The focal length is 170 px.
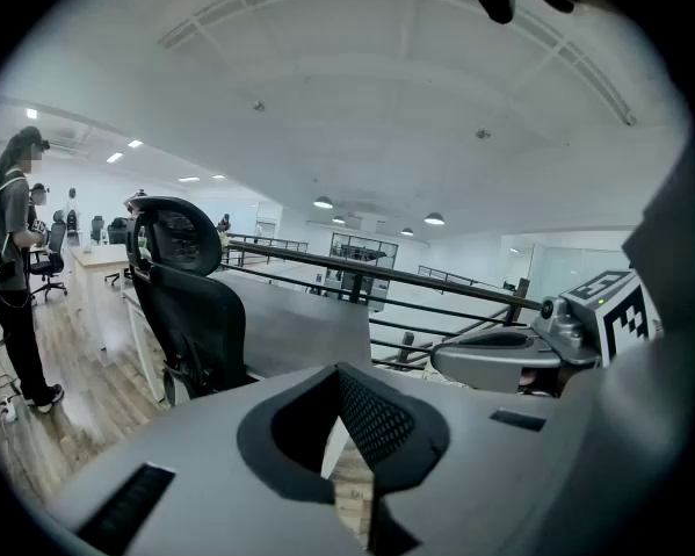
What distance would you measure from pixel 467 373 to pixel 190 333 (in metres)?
0.606

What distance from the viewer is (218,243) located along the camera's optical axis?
1.019 feet

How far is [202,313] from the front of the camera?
0.323 m

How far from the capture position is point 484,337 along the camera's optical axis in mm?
129

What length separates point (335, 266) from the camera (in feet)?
3.621

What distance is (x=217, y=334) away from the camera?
335 millimetres

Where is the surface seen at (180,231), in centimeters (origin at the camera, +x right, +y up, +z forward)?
(-34.7, 9.7, 27.1)

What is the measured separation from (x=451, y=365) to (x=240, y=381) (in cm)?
53.5

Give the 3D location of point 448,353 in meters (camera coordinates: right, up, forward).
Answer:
(0.085, -0.063, 0.130)

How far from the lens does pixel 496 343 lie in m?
0.122

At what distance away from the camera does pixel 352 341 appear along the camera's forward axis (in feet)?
2.247

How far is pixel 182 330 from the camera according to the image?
393mm

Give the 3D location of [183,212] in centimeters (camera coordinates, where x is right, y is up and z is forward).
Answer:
(-31.6, 12.7, 25.0)

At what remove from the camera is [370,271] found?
1088 millimetres
